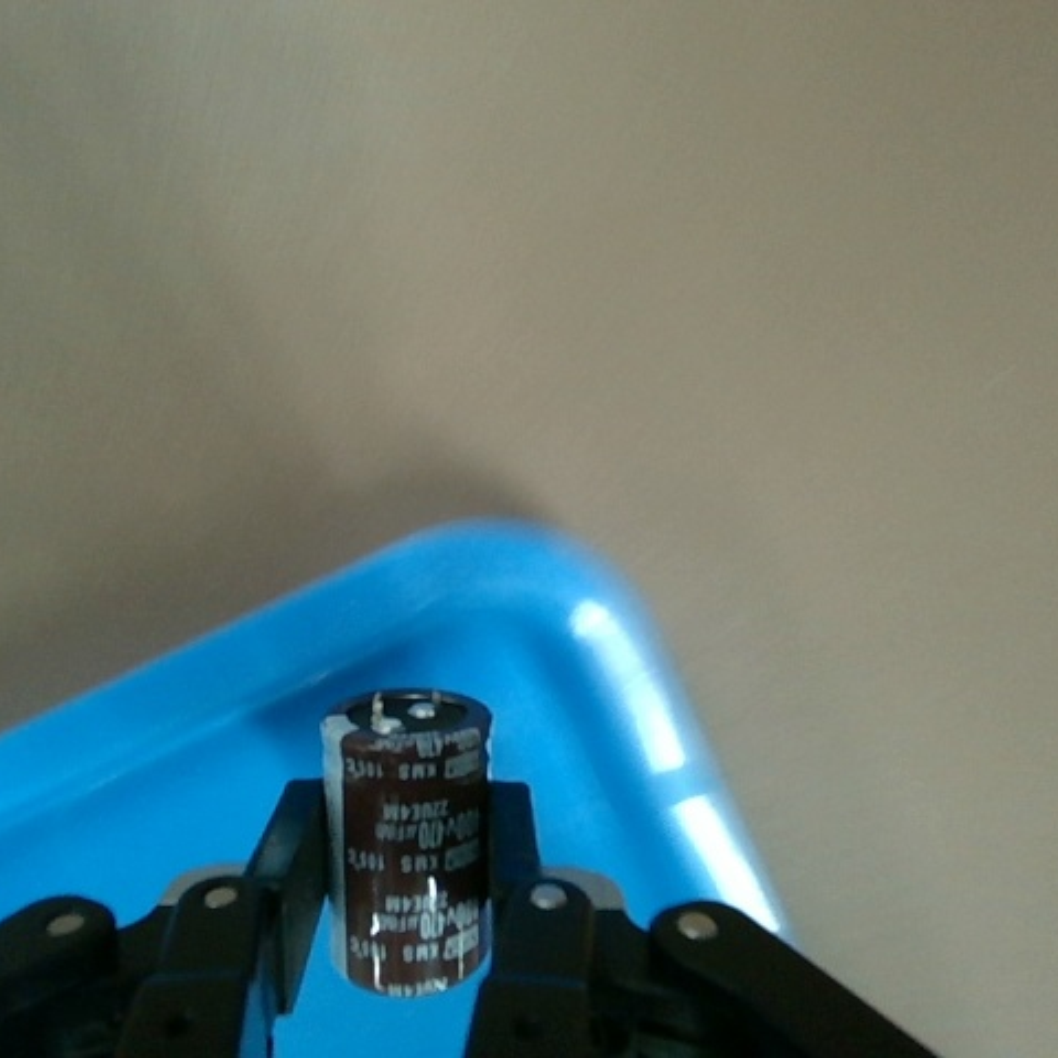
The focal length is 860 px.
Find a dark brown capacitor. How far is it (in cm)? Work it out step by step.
Location: (404, 836)
Opposite edges: (406, 691), (406, 997)
Size in pixels = 997 − 691 = 306 px
Actual size ≈ 5.1 cm
Distance = focal length × actual size ÷ size in pixels = 860 × 5.1 ÷ 306 = 14.3 cm
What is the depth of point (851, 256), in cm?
19.1
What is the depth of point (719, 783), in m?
0.208
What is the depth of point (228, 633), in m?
0.162
